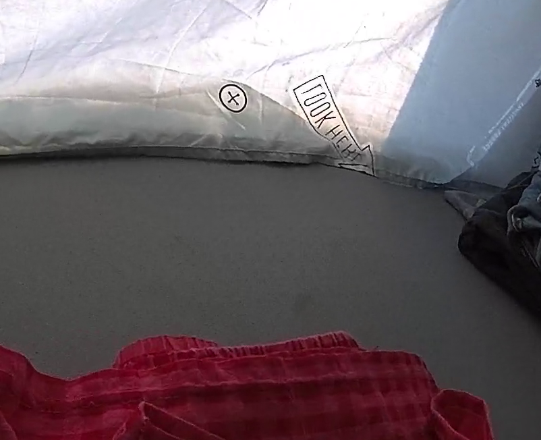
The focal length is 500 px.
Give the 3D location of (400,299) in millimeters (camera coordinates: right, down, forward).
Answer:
(107, 60, 402)

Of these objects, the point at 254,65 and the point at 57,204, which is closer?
the point at 57,204

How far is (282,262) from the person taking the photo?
381mm

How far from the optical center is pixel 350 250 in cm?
43.1

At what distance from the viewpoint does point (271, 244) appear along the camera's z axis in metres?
0.40

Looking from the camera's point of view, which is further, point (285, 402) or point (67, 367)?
point (67, 367)

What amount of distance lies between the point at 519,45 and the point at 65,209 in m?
0.56

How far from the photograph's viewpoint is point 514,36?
1.814 feet

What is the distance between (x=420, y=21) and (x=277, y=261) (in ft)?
1.08

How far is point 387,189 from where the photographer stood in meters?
0.57

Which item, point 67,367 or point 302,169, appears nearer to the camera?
point 67,367

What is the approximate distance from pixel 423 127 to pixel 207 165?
11.50 inches

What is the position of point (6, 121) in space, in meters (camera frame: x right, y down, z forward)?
(-0.207, -0.090, 0.368)

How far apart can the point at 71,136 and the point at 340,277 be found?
24.8 centimetres

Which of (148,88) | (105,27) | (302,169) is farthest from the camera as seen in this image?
(302,169)

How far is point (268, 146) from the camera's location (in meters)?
0.51

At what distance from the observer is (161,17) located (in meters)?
0.39

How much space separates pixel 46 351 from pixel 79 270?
0.227ft

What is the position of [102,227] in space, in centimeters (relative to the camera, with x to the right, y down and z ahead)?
(-11.7, 0.3, 34.3)

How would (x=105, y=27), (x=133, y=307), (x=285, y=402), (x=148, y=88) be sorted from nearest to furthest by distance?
(x=285, y=402), (x=133, y=307), (x=105, y=27), (x=148, y=88)

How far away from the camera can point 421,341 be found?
1.208 ft

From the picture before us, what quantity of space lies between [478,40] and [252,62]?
28.2cm

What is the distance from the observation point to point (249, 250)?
377 mm
